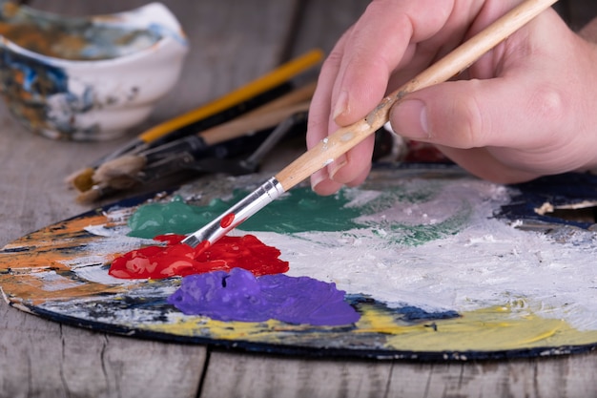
[INFO] the paintbrush at <202, 114> breadth: 0.4 inches
[INFO] more remote of the paintbrush at <202, 114> and the purple paint blob at <263, 299>: the paintbrush
[INFO] longest side of the purple paint blob at <263, 299>: 2.6 inches
[INFO] est. distance the paintbrush at <202, 114> to the purple paint blob at <263, 299>: 8.5 inches
